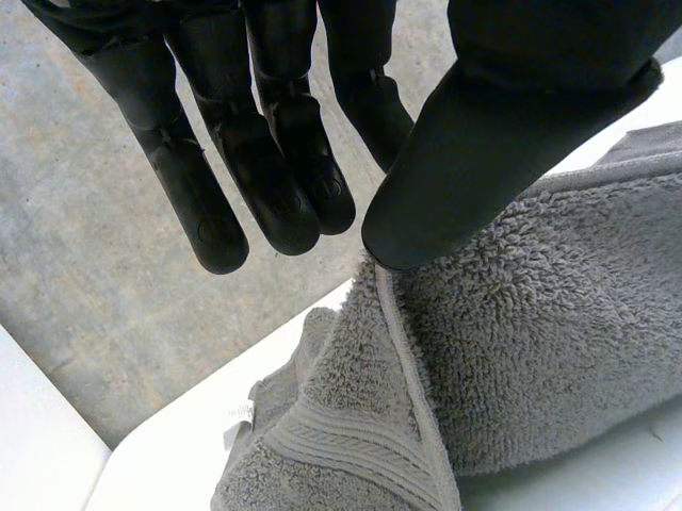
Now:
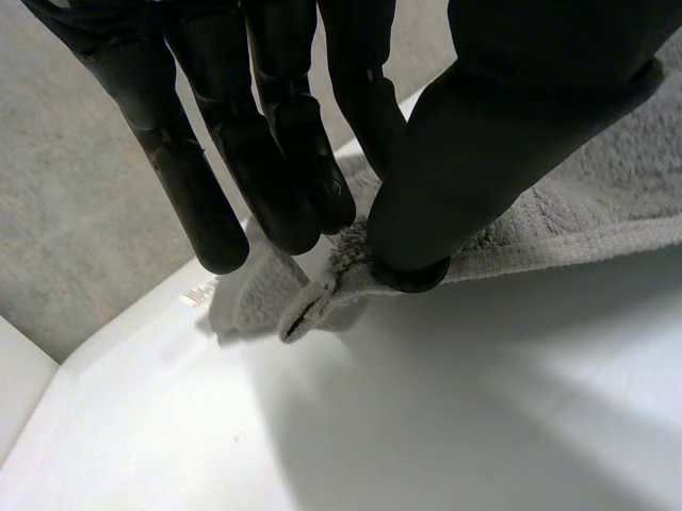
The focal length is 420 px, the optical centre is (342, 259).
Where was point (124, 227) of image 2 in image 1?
[181, 324]
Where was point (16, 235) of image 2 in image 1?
[91, 329]
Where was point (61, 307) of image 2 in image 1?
[119, 394]
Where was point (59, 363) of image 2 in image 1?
[111, 449]
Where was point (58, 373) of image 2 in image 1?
[109, 459]
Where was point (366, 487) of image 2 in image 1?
out of view
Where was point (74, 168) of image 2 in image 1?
[146, 273]
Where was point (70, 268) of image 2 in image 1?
[132, 360]
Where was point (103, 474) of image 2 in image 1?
out of view
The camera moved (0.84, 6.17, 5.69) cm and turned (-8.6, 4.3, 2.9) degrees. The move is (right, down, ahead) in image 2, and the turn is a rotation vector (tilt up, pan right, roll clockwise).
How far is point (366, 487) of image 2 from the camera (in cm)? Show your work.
Same point in image 1: out of view, so can't triangulate
Depth by eye ≈ 13.2 cm
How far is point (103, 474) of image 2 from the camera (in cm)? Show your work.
Same point in image 1: out of view, so can't triangulate
Depth by eye ≈ 23.4 cm
